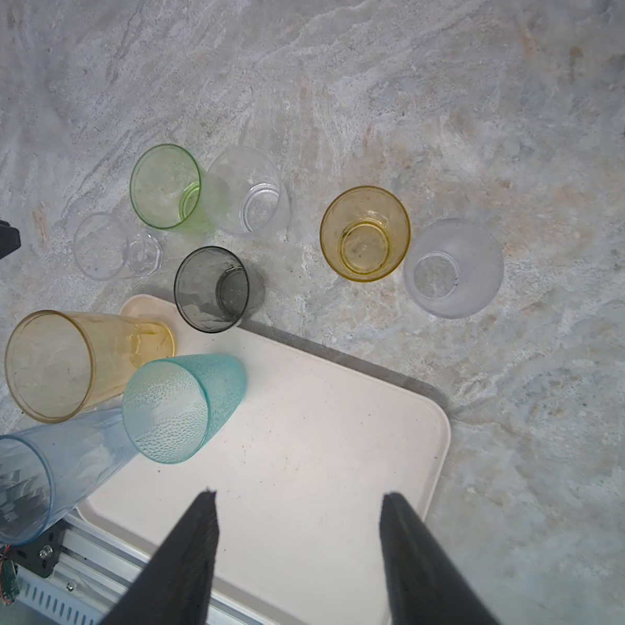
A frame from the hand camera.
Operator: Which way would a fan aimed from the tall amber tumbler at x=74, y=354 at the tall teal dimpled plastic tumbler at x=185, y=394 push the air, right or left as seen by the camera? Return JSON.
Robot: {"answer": "right"}
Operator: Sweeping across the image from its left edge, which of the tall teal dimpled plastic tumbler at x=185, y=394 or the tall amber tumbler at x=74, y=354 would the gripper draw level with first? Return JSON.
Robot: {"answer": "the tall amber tumbler"}
